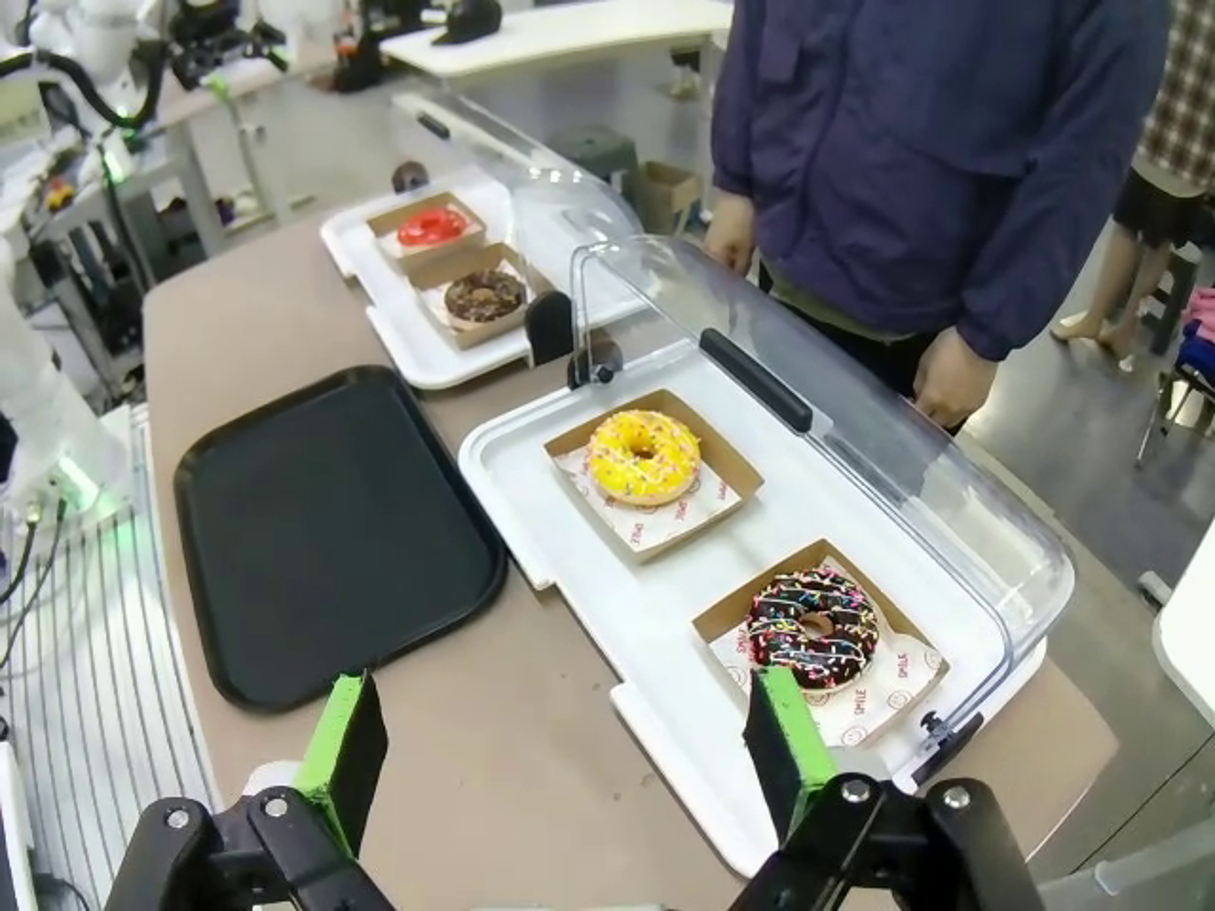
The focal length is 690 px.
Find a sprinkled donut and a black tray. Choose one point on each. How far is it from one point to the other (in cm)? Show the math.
Sprinkled donut: at (642, 454), depth ≈ 58.9 cm
Black tray: at (338, 539), depth ≈ 58.7 cm
Difference across the image ≈ 27.9 cm
Depth difference = 58.9 - 58.7 = 0.2 cm
Distance = sqrt(difference across the image^2 + depth difference^2) = sqrt(27.9^2 + 0.2^2) = 27.9 cm
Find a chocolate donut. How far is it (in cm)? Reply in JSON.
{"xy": [821, 598], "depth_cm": 46.7}
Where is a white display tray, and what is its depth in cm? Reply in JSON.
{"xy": [635, 608], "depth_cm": 51.2}
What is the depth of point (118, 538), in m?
0.658
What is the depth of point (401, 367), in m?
0.693
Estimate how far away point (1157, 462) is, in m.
1.556
